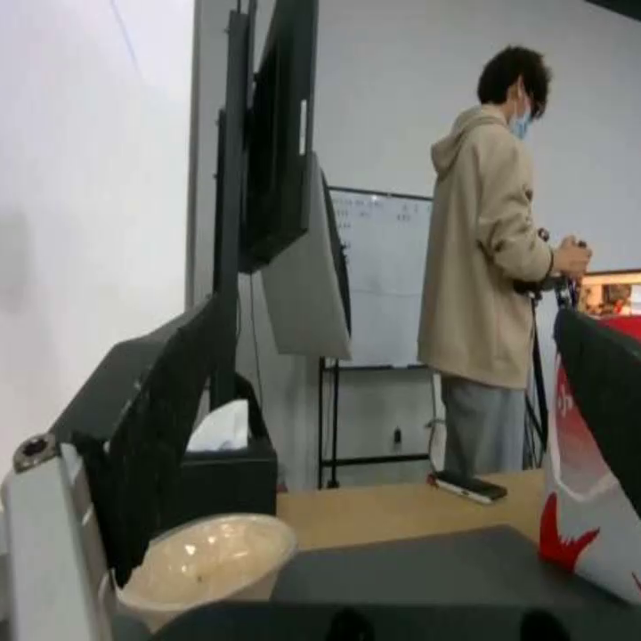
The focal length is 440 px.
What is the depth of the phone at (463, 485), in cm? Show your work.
True span: about 14.8 cm
Edge pixels: (433, 477), (501, 497)
Apparent span = sqrt((501 - 433)^2 + (497 - 477)^2) = 71 px
Distance = focal length * true span / apparent span = 440 * 14.8 / 71 = 91.7 cm
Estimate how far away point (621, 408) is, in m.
0.10
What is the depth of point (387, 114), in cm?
329.0
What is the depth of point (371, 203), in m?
3.05
